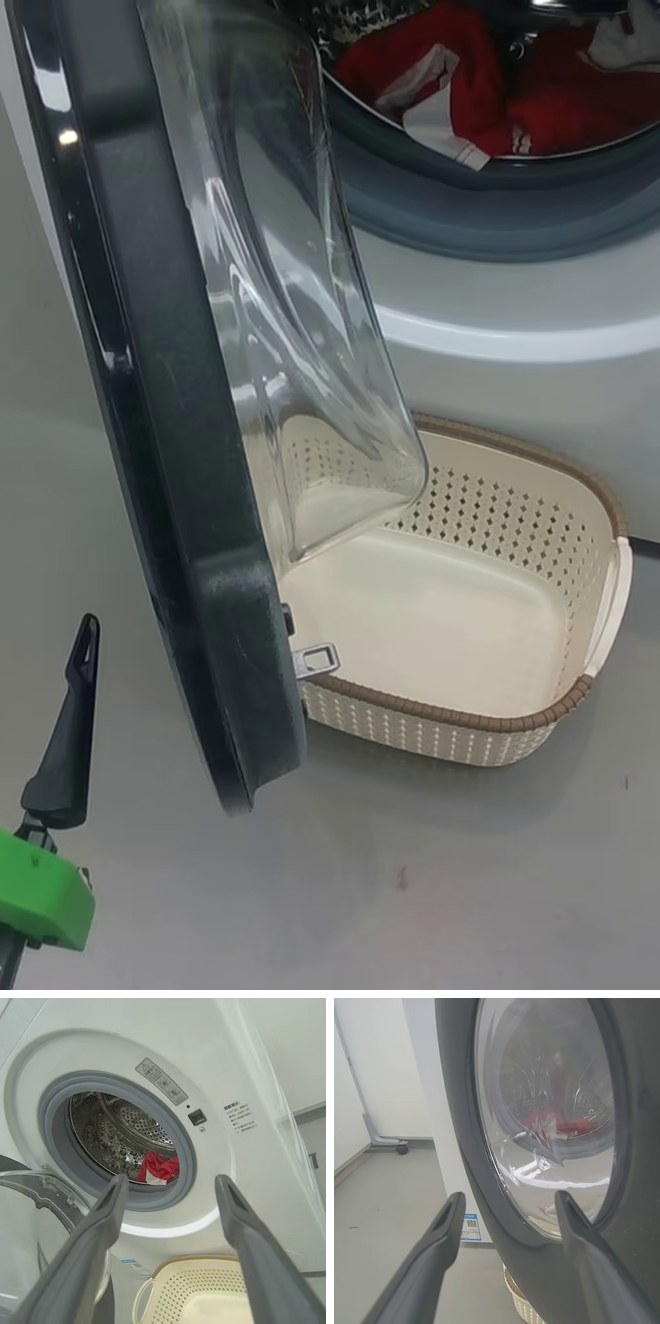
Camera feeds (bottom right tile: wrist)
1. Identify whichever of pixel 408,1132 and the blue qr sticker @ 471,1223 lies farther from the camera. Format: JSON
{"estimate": "pixel 408,1132"}
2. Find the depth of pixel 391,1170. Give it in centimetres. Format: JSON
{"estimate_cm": 102.0}
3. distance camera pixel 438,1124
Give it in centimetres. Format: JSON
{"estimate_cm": 45.8}
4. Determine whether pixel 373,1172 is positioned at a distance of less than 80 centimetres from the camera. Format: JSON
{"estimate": false}
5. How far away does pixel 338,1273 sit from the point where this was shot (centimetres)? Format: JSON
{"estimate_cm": 59.1}
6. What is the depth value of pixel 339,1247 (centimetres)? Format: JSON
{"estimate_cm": 66.6}
